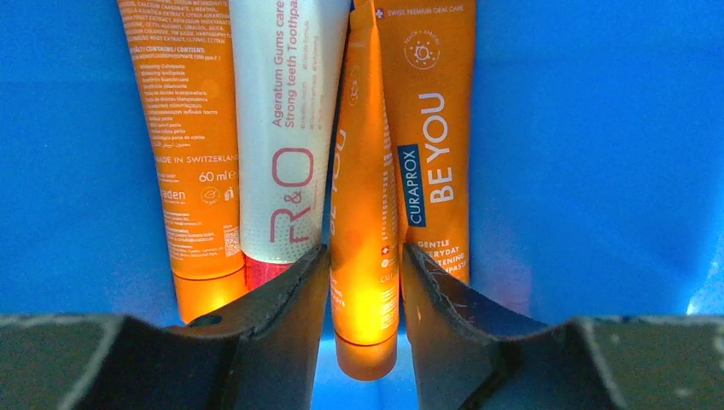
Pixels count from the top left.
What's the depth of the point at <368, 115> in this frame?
About 0.121 metres from the camera.
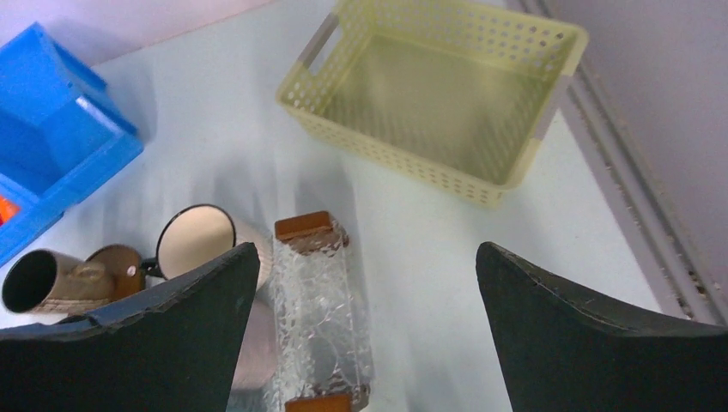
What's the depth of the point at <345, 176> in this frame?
About 0.464 metres from the camera.
